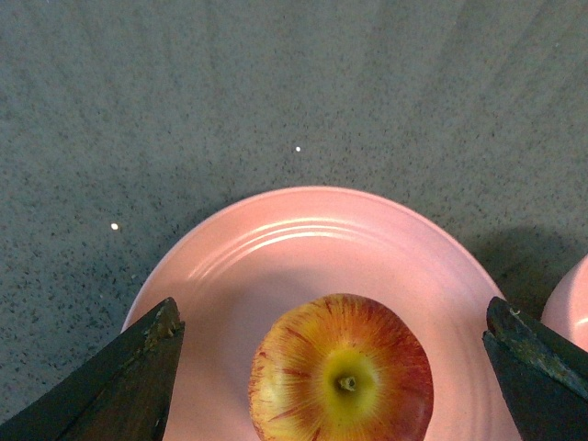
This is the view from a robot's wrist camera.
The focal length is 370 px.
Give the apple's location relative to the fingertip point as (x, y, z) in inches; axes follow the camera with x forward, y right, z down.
(1.2, 0.3, 1.2)
